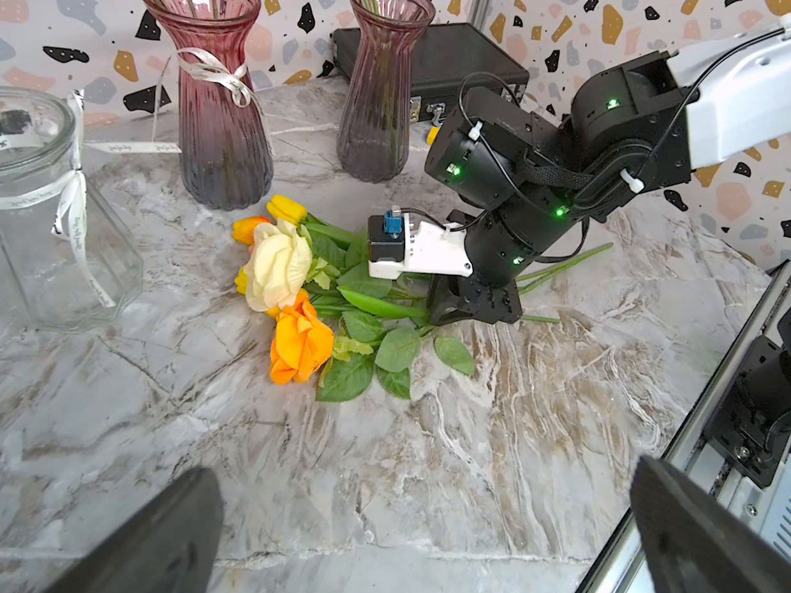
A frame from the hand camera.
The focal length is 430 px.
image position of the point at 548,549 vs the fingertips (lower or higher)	lower
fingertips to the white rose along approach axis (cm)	27.5
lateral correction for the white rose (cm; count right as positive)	-13.3
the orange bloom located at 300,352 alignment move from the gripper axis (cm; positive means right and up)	(-11.1, -16.3)
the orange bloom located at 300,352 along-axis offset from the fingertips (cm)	23.4
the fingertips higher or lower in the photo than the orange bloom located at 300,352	lower
